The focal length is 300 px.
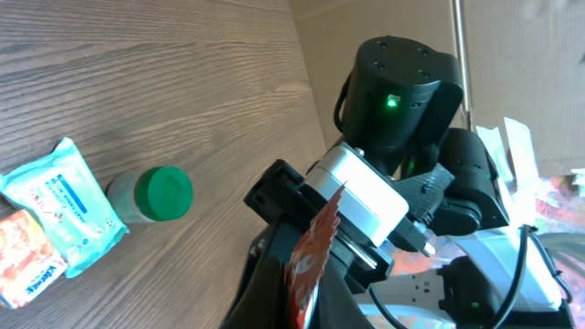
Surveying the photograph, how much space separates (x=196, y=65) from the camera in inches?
21.03

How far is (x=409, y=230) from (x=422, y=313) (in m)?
0.34

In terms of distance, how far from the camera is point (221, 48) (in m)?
0.60

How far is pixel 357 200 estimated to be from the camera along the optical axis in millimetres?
122

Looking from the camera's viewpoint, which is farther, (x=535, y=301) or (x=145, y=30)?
(x=145, y=30)

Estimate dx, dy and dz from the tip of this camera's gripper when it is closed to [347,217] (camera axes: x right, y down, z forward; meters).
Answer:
(0.023, -0.012, 0.027)

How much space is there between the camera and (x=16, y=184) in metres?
0.28

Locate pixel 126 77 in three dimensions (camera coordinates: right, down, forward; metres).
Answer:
(-0.232, -0.122, 0.410)

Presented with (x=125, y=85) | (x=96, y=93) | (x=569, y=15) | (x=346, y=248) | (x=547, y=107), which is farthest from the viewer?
(x=547, y=107)

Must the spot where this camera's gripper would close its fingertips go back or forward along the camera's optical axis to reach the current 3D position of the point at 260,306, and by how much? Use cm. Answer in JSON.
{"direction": "back", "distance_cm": 3.2}

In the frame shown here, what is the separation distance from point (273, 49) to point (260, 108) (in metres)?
0.20

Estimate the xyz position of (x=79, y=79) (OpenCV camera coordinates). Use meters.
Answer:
(-0.259, -0.104, 0.356)

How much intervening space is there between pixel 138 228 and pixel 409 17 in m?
0.89

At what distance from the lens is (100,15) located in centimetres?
38.8

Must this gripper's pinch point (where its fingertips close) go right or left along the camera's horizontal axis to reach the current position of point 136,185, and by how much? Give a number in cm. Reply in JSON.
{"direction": "left", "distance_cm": 17.8}

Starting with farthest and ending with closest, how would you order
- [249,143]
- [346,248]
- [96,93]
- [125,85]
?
[249,143]
[125,85]
[96,93]
[346,248]

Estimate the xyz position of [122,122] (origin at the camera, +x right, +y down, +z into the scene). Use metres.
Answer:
(-0.230, -0.057, 0.398)

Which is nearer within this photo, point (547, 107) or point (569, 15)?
point (569, 15)

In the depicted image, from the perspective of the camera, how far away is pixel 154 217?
1.104ft

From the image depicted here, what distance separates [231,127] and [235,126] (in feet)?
0.04

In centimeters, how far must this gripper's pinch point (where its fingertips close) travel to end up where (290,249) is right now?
7.1

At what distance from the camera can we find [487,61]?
2.756ft

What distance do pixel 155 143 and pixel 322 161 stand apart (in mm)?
377

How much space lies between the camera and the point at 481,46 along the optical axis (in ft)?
2.73

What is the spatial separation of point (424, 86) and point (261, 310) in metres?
0.16

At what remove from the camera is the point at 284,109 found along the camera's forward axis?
807 mm

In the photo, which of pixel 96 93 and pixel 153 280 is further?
pixel 153 280
